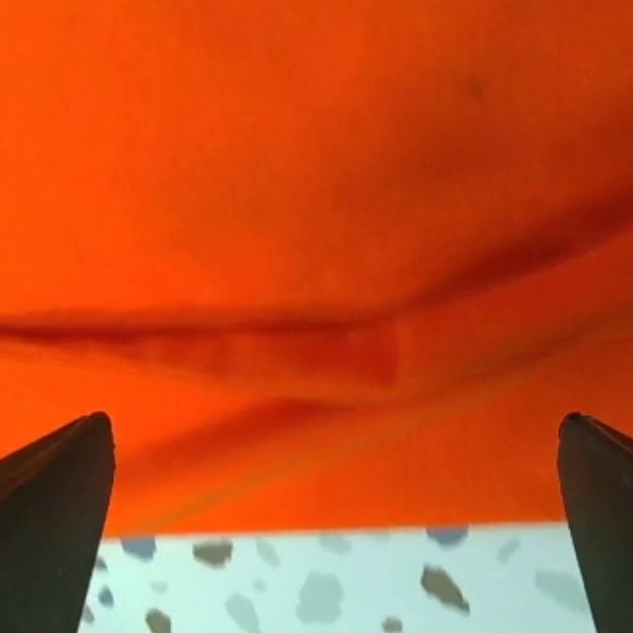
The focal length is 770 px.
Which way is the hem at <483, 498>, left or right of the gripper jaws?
right

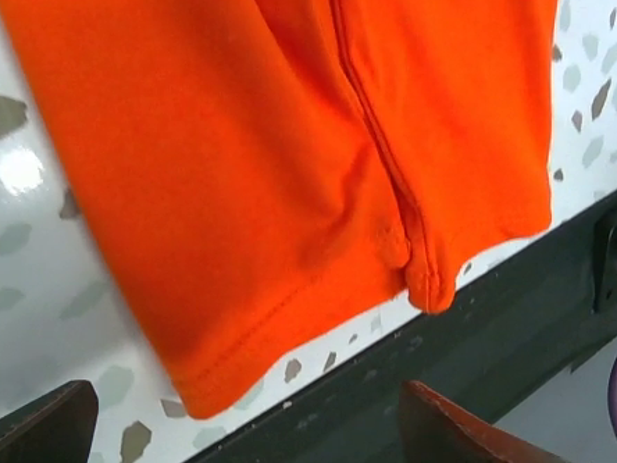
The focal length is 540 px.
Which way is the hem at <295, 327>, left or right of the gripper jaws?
right

